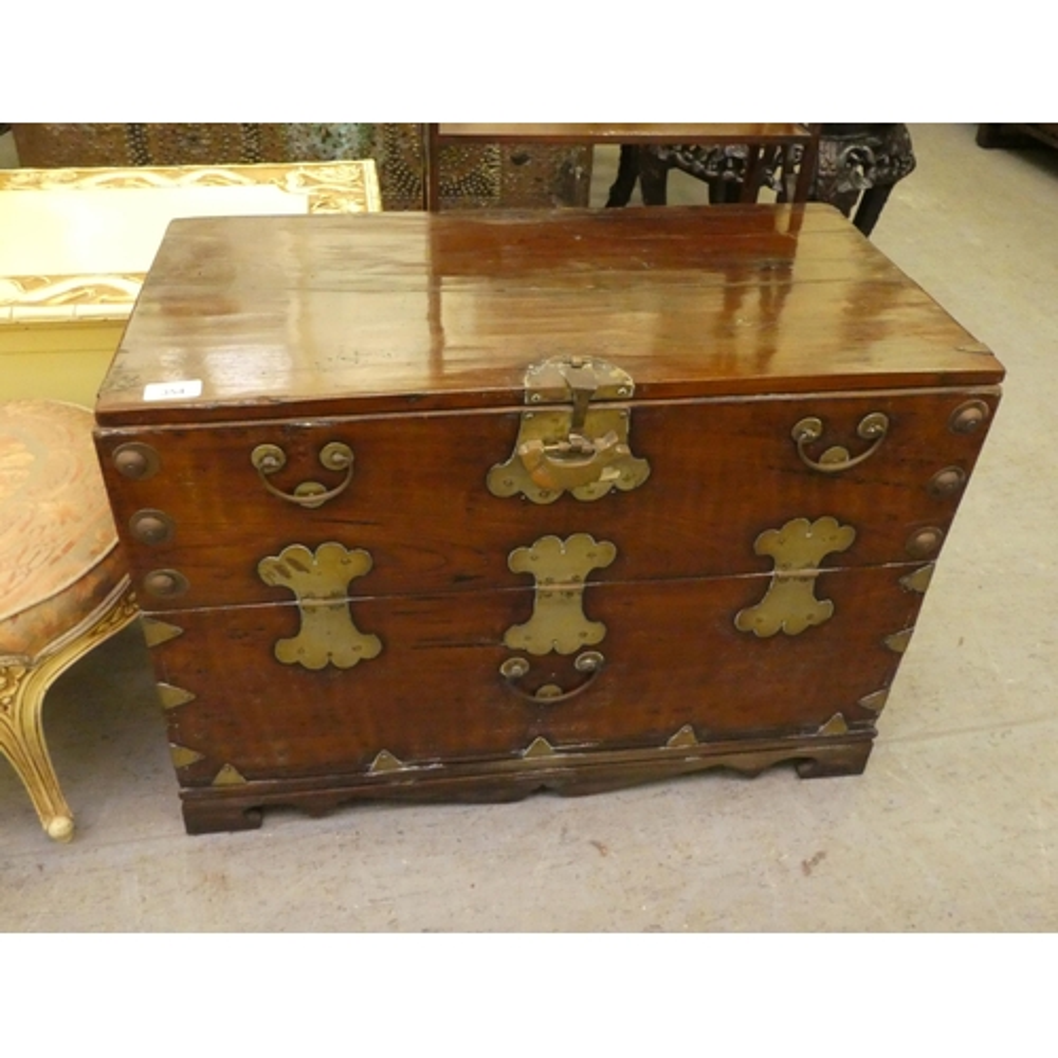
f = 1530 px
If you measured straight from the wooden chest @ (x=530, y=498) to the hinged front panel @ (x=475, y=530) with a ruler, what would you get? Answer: 6 cm
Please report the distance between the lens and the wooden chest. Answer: 142 cm
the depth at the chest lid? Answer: 147 cm
